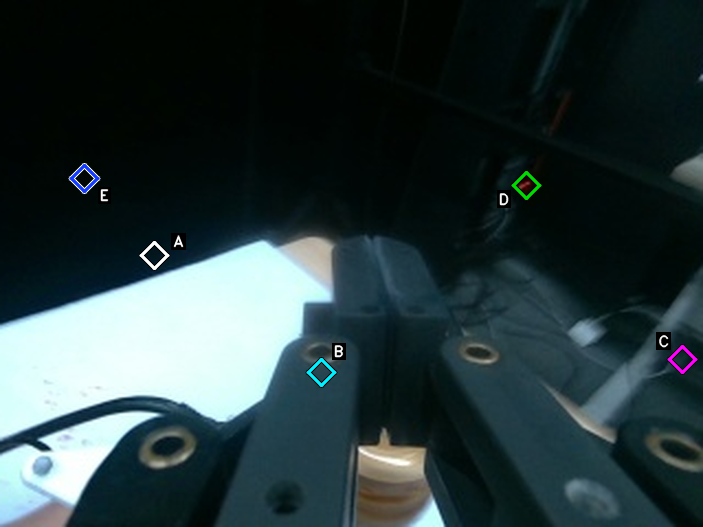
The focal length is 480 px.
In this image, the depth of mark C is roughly 6 feet.
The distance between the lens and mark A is 4 feet.
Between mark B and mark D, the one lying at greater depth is mark D.
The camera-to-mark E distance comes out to 3 feet.
